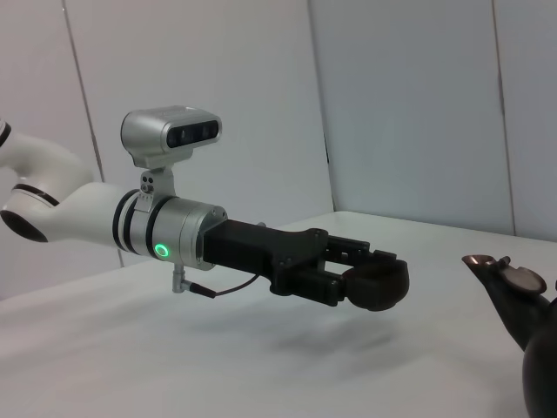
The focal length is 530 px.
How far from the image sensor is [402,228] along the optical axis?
80.1 cm

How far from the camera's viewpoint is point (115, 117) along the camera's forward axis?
77.3 cm

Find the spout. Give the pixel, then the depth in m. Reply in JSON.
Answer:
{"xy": [506, 276], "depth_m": 0.294}

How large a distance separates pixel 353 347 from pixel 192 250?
0.154 m

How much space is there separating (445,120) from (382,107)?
12.7 centimetres

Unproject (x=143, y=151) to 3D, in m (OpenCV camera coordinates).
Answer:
(-0.110, -0.046, 0.413)

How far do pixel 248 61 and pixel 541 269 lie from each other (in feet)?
1.817

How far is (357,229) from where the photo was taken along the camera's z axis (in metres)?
0.838

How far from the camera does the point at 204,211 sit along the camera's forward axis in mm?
433

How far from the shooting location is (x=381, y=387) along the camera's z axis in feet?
1.209

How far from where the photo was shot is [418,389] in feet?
1.179

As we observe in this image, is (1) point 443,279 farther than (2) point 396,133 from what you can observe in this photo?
No

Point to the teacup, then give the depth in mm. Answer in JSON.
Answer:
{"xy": [381, 285], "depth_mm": 370}

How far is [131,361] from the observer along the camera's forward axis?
47.3 centimetres

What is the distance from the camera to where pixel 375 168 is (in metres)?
0.887

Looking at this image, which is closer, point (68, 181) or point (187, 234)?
point (187, 234)

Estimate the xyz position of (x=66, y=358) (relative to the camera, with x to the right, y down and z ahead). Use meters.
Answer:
(-0.205, 0.139, 0.501)

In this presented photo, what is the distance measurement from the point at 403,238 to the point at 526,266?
0.206m

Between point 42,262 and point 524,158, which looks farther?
point 42,262
